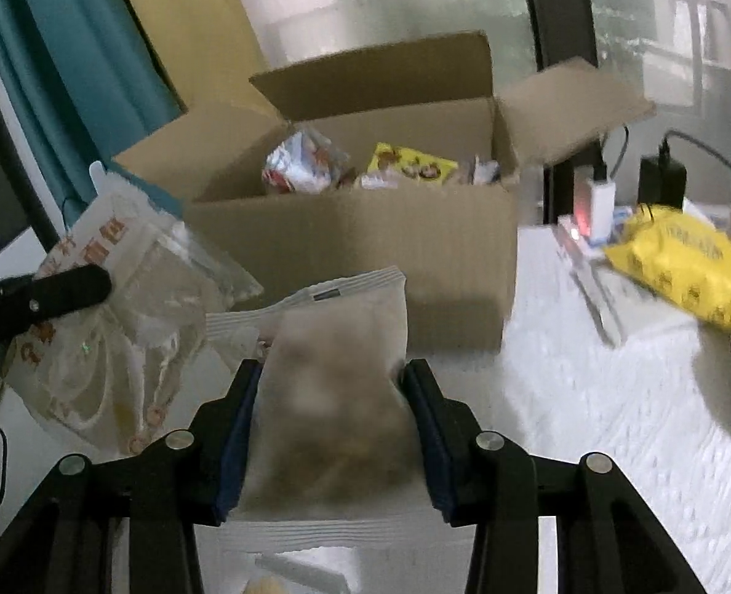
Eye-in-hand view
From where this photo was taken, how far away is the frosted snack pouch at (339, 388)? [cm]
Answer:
From where the picture was taken, the frosted snack pouch at (339, 388) is about 9.9 centimetres away.
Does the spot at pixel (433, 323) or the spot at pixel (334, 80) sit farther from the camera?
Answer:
Out of the spot at pixel (433, 323) and the spot at pixel (334, 80), the one further from the camera is the spot at pixel (334, 80).
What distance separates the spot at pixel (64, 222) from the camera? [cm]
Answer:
The camera's distance to the spot at pixel (64, 222) comes out to 50.7 centimetres.
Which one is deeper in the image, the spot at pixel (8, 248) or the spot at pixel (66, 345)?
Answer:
Between the spot at pixel (66, 345) and the spot at pixel (8, 248), the one lying at greater depth is the spot at pixel (8, 248).
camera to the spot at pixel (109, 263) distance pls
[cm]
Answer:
The distance between the lens and the spot at pixel (109, 263) is 14.5 centimetres.
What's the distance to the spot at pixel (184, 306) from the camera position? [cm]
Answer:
The camera's distance to the spot at pixel (184, 306) comes out to 16.0 centimetres.
